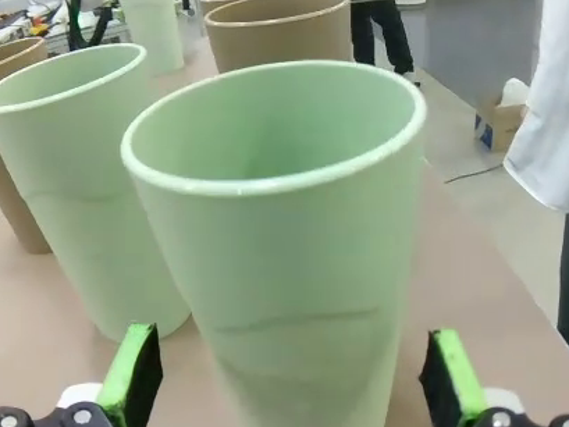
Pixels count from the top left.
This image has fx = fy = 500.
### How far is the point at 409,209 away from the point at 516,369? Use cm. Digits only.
15.7

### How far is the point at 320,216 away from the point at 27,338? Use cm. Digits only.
26.9

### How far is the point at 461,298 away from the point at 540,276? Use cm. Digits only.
139.7

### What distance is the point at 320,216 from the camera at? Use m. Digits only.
0.116

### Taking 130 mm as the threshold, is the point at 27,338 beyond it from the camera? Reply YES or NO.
YES

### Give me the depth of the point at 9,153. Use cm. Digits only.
20.7

